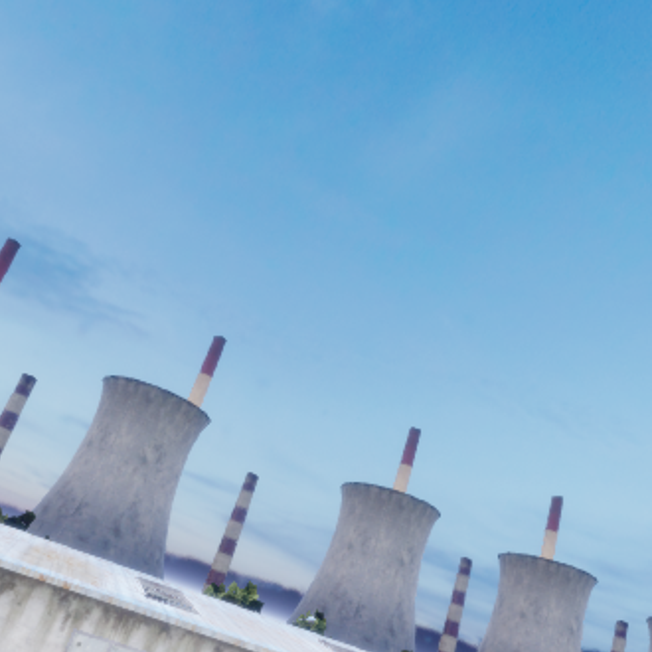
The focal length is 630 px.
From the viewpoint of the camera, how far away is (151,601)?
61.4ft

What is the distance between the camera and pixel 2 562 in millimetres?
16211

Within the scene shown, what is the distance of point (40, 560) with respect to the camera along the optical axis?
18.6 meters

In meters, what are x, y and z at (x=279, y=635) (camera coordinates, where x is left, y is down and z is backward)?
(1.76, 11.63, -22.17)

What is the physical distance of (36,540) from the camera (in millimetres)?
22789

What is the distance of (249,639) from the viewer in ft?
61.5

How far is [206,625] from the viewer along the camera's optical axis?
18233 millimetres

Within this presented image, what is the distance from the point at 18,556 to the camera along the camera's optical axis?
17826mm

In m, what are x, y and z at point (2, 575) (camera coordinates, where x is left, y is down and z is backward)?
(8.97, 7.05, -16.43)

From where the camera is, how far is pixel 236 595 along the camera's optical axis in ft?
200

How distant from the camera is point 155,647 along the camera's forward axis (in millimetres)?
17343
